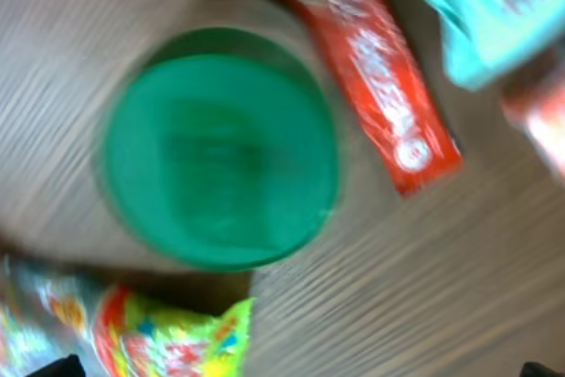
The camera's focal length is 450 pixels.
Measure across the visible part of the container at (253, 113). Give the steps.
True size ≈ 11.0 cm
Edges: (102, 161), (332, 113)
Apparent size = √((332 − 102)² + (161 − 113)²) = 235 px
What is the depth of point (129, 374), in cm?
25.4
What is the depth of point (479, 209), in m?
0.232
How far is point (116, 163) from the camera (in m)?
0.206
